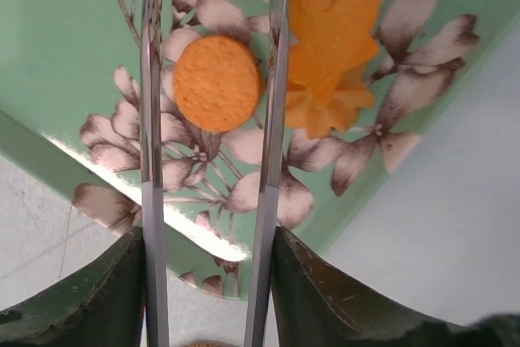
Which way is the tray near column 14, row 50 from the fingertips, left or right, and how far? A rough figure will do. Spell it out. left one hundred four millimetres
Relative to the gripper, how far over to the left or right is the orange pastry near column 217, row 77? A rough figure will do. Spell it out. right four millimetres
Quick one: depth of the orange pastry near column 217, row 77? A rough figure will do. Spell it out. two hundred millimetres
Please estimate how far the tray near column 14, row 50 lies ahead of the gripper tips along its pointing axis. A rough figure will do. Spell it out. one hundred twenty millimetres
